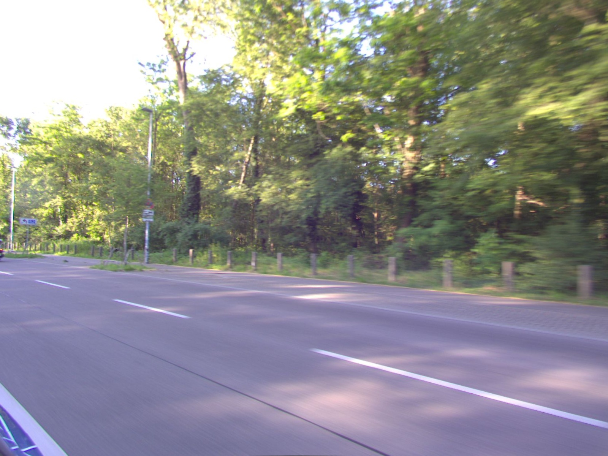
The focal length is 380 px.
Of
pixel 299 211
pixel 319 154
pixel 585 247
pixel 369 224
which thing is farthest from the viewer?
pixel 319 154

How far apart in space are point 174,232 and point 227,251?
7.20 metres

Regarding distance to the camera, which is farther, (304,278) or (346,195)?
(346,195)

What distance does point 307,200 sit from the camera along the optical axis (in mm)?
21389

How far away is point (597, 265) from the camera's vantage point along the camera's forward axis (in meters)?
9.32

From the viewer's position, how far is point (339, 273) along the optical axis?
579 inches

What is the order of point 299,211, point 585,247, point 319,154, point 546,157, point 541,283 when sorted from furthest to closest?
1. point 319,154
2. point 299,211
3. point 546,157
4. point 541,283
5. point 585,247

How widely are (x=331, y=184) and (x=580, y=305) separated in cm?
1015

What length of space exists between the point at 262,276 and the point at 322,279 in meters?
2.98

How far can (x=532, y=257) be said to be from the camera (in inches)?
488

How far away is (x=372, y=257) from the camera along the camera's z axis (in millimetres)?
17044

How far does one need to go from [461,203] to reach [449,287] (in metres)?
6.85

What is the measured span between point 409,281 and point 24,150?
57.2 meters

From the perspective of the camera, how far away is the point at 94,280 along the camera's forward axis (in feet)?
42.2

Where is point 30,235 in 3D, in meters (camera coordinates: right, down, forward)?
(-29.90, 0.74, 40.99)

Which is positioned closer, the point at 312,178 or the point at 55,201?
the point at 312,178

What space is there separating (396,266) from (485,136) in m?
5.73

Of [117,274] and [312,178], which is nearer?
[117,274]

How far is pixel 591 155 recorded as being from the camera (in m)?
10.4

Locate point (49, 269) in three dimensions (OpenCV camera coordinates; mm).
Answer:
(-12074, 1916, 17871)

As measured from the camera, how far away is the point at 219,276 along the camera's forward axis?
1452 centimetres

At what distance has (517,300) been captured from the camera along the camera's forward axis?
369 inches

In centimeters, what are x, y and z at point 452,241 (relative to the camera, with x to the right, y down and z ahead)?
(564, 49, 1446)
